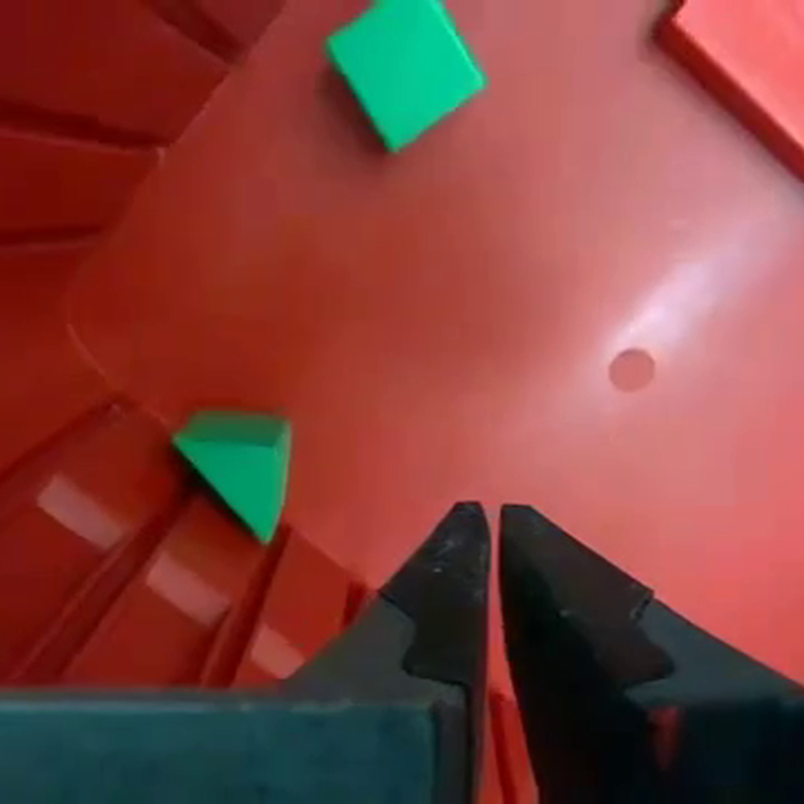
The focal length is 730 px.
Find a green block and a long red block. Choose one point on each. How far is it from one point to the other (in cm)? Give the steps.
Green block: pixel (233, 445), depth ≈ 20.4 cm
Long red block: pixel (769, 52), depth ≈ 19.4 cm
Gap in the image plane ≈ 18.2 cm
Depth gap = 20.4 - 19.4 = 1.0 cm
Total distance = √(gap in the image plane² + depth gap²) = √(18.2² + 1.0²) = 18.2 cm
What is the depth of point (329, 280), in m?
0.223
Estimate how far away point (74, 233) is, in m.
0.198
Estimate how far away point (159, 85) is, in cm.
17.8
